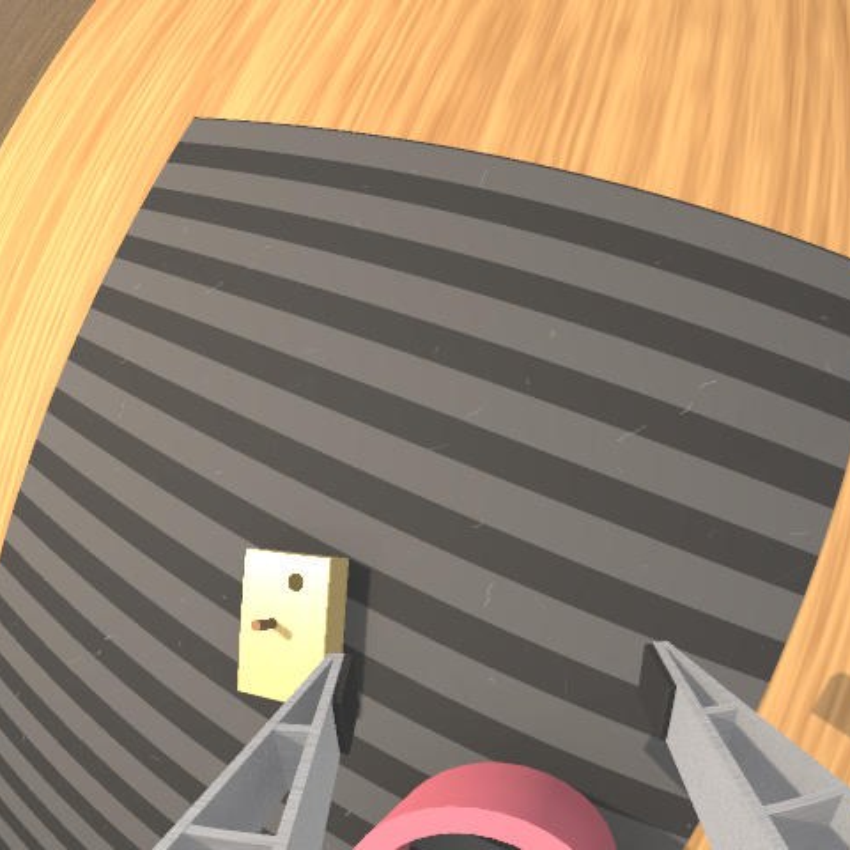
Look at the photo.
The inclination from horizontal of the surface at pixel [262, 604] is 0 degrees.
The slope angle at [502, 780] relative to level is 90 degrees.
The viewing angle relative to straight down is 22 degrees.
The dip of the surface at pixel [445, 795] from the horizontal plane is 90 degrees.
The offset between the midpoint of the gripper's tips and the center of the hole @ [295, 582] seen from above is 9.9 cm.
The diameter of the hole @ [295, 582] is 0.8 cm.
